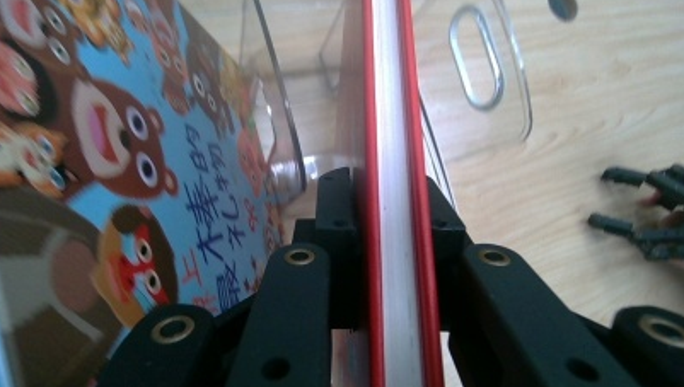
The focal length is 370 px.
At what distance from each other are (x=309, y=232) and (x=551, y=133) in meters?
0.452

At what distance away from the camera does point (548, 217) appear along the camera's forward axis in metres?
0.430

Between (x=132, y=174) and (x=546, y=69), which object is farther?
(x=546, y=69)

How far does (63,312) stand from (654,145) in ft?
2.121

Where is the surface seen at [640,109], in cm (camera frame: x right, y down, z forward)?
(40.3, -11.3, 50.4)

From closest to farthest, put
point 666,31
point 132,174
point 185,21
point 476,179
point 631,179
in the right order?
point 132,174, point 185,21, point 476,179, point 631,179, point 666,31

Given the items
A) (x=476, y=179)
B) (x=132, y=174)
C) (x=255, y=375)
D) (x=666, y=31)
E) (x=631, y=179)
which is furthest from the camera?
(x=666, y=31)

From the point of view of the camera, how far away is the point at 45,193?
0.090m

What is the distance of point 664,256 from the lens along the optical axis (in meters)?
0.397

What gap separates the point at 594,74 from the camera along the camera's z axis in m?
0.487

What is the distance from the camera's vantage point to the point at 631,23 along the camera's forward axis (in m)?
0.523

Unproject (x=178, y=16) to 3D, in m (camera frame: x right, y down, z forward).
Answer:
(-0.093, -0.101, 0.208)

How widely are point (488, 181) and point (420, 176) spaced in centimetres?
36.3

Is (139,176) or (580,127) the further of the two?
(580,127)

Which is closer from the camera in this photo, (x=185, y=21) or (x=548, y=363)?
(x=548, y=363)

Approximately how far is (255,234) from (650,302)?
19.63 inches

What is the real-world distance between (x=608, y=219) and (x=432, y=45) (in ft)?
0.920

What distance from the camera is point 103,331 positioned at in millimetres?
96

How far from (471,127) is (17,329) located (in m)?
0.412

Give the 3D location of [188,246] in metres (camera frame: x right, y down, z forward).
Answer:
(-0.064, 0.022, 0.153)

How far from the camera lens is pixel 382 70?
86 millimetres

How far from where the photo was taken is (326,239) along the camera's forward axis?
8.2cm

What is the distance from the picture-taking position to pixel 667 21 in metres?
0.546
